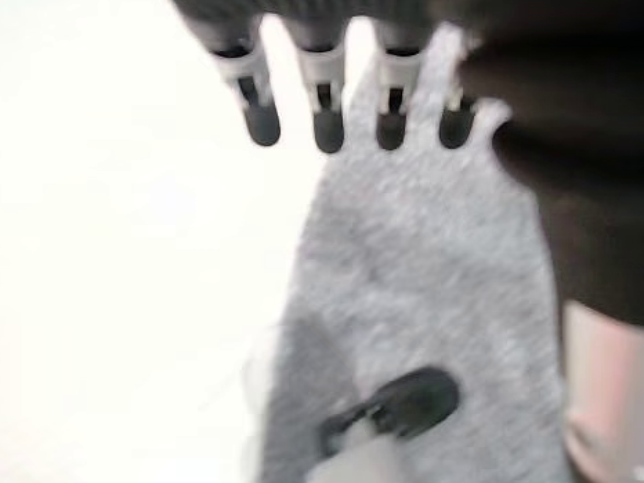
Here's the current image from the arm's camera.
how far away is point [304, 244] from the camera in this shot
Roughly is fine. Don't use digits.
Twenty-six inches
Okay, point [516, 149] versus point [176, 159]: which one's closer to the camera?
Point [516, 149]
Which of point [304, 180] and point [521, 436] is at the greater distance from the camera?
Point [304, 180]
Is the separation between point [404, 293] and the camera under 18 inches? (yes/no)
No
distance from camera to point [495, 347]? Roughly is fine. Don't use digits.
Twenty-three inches
How far would I have to move to get from point [304, 244] to point [176, 159] in a straight line? Roughly is fine. Don't use digits.
Ten inches
how far is it point [495, 347] to point [404, 293]
Roughly is fine. Don't use digits.
Six inches
